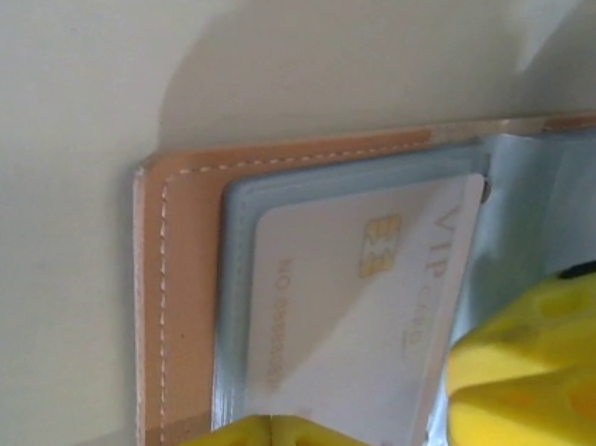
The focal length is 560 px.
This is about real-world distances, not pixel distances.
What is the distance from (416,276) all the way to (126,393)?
0.200 ft

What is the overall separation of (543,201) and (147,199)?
0.323 feet

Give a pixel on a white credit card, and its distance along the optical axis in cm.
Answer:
[361,282], 10.3 cm

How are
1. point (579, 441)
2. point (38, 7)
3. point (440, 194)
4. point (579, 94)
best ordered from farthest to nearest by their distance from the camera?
point (579, 94), point (440, 194), point (579, 441), point (38, 7)

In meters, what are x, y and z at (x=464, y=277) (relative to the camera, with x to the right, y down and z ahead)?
(0.038, 0.013, 0.129)

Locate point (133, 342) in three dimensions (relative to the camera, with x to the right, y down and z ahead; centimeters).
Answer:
(-2.6, 1.9, 8.6)

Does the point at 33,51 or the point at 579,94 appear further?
the point at 579,94

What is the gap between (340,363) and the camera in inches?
4.25

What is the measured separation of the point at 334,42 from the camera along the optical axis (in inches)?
3.56

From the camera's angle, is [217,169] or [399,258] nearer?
[217,169]

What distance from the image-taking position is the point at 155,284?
0.264 ft

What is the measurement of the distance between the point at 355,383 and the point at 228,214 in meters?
0.052

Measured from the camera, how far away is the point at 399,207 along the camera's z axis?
4.05 inches

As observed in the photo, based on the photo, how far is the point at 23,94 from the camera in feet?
0.210

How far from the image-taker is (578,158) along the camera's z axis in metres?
0.135

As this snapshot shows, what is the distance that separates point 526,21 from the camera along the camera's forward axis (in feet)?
0.393

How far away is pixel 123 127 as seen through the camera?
7.3 centimetres

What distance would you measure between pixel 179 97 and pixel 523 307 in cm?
9.7
